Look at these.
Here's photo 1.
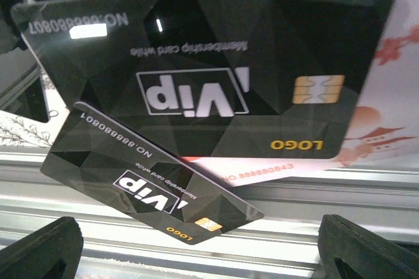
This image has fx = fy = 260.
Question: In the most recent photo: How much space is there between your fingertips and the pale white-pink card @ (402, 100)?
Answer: about 7.3 centimetres

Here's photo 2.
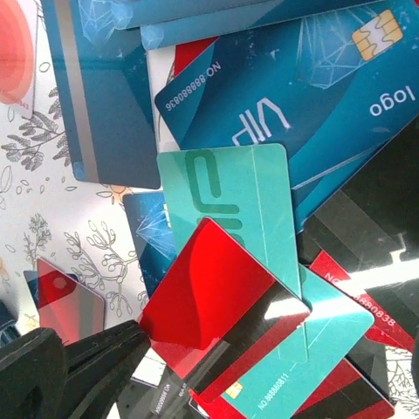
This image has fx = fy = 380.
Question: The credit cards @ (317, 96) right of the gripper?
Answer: yep

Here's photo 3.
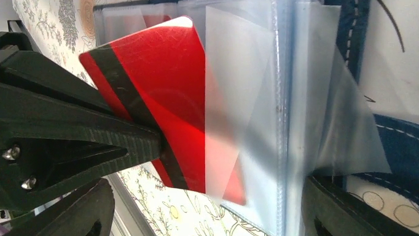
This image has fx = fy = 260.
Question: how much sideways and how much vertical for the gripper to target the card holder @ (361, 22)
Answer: 4.3 centimetres to the right / 5.9 centimetres up

